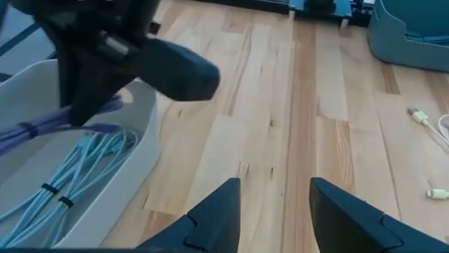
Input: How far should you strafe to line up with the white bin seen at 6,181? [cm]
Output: 25.6 cm left
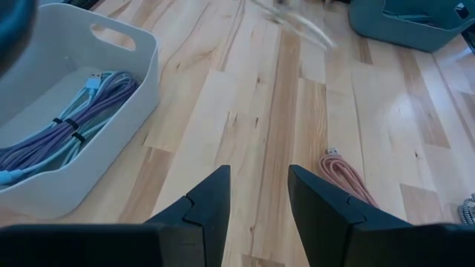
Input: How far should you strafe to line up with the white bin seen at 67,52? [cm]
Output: 22.5 cm left
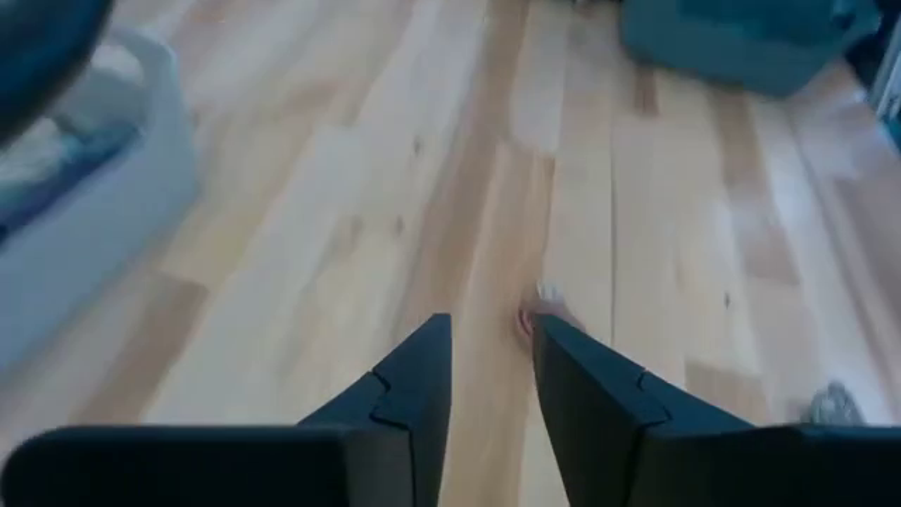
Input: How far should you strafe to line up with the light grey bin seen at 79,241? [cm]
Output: 18.5 cm left
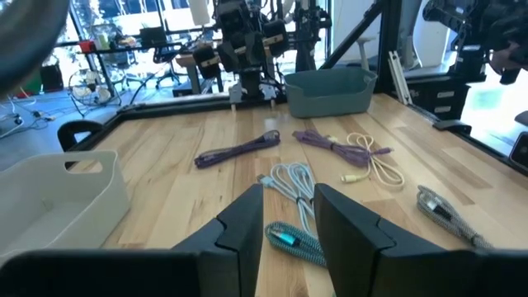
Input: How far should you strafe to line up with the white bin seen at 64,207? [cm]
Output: 30.7 cm left
